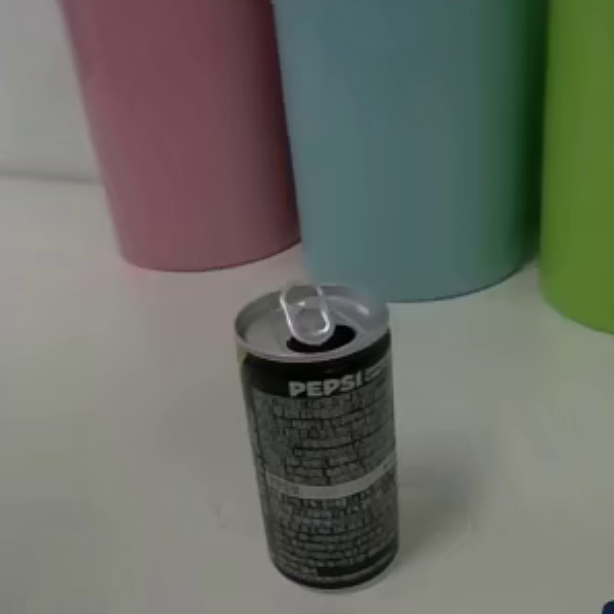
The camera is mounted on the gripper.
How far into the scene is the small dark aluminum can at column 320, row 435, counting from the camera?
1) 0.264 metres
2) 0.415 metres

1) 0.264 metres

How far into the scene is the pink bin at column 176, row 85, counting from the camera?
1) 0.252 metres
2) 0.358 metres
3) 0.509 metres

3) 0.509 metres

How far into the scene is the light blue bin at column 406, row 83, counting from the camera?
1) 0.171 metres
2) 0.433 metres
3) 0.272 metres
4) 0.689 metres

2) 0.433 metres

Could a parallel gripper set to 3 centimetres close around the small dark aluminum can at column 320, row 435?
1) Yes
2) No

2) No

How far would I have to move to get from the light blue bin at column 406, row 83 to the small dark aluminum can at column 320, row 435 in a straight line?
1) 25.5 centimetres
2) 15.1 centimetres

1) 25.5 centimetres

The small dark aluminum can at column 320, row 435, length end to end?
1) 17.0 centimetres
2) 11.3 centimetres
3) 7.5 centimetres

2) 11.3 centimetres

